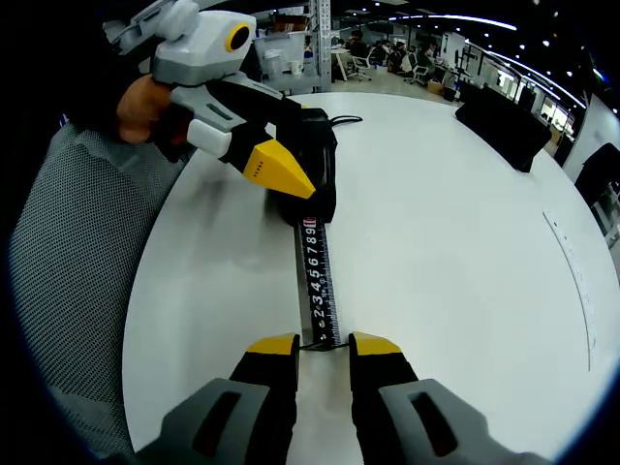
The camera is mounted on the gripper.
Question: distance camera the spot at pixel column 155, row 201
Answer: 9 inches

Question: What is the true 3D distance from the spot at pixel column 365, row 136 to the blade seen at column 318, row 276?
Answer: 9 inches

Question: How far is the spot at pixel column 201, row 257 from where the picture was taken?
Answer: 7 inches

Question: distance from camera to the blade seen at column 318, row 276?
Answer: 6 inches

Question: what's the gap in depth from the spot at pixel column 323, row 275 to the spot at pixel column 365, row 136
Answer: 5 inches

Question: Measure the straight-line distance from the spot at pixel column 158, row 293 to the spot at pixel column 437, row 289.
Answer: 10 inches

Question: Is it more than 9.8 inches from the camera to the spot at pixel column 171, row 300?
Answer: Nope

